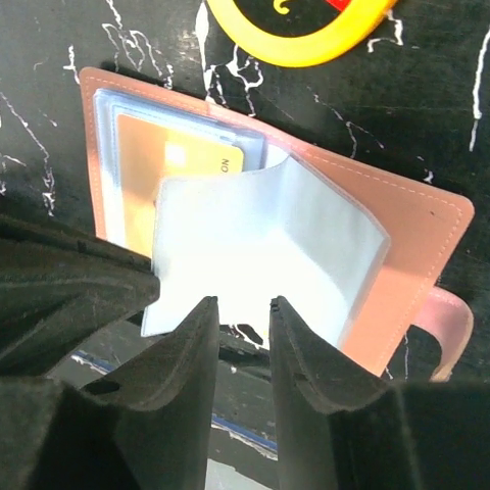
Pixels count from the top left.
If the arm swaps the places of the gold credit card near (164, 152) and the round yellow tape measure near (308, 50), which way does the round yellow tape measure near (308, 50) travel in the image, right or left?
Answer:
Left
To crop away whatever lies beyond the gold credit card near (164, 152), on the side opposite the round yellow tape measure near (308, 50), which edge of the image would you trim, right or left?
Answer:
Left
